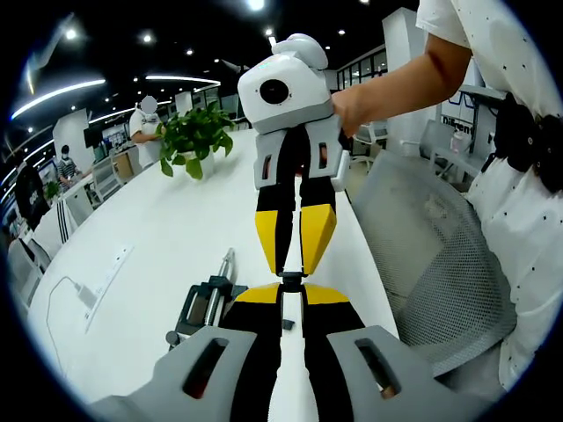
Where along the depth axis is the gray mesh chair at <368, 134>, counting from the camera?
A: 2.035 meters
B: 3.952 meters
A

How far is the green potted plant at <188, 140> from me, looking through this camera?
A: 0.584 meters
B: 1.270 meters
A

